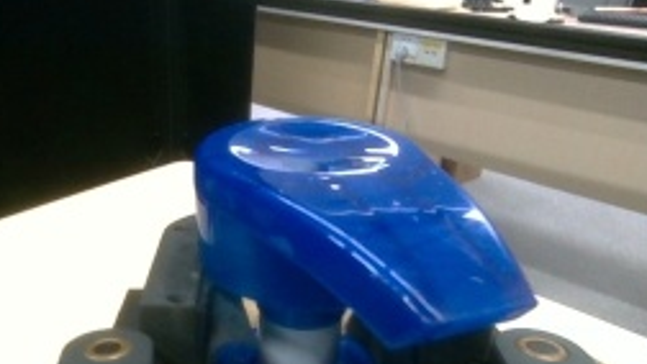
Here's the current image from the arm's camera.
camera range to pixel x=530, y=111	5.1 ft
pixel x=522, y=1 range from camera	6.1 ft
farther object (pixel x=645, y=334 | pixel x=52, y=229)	pixel x=645, y=334
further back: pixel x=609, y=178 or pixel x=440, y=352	pixel x=609, y=178
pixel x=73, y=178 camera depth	4.9 ft
